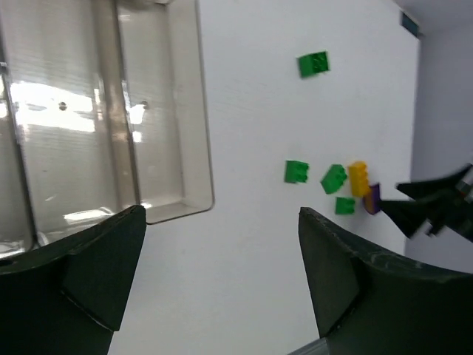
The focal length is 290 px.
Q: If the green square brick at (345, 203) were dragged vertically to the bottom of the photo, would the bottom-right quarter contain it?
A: Yes.
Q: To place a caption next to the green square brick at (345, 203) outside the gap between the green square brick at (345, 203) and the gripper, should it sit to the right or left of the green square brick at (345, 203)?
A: Right.
